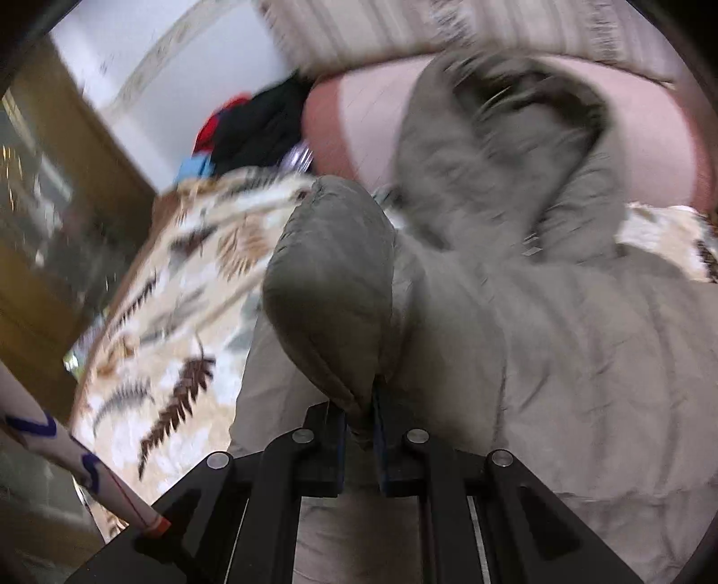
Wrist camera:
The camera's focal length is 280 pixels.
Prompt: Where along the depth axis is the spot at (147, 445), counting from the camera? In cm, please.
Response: 26.3 cm

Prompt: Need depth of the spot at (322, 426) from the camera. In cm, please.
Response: 8.3 cm

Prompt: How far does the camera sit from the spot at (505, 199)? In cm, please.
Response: 22.5 cm

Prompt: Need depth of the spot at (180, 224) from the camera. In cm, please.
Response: 55.3 cm

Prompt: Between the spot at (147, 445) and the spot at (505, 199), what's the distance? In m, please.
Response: 0.522 m

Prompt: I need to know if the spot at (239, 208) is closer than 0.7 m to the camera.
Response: yes

